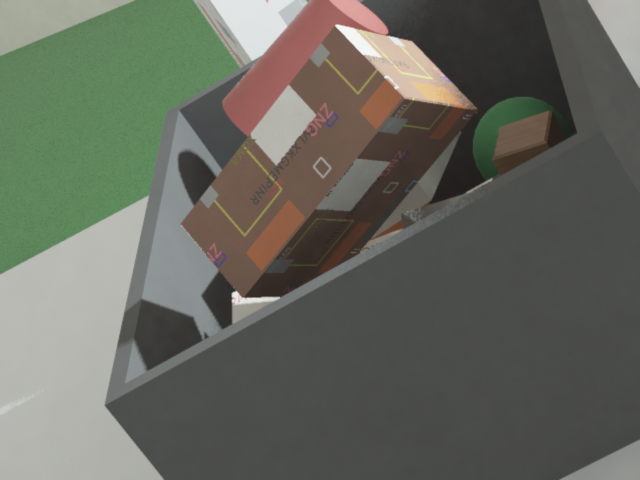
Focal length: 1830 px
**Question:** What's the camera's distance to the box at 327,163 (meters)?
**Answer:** 0.983

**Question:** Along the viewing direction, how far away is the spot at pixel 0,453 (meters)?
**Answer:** 1.456

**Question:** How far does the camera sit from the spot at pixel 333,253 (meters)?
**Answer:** 1.046

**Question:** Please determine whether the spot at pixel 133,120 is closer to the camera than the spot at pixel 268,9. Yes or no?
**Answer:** No.

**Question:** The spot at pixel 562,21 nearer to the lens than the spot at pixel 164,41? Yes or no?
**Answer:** Yes.

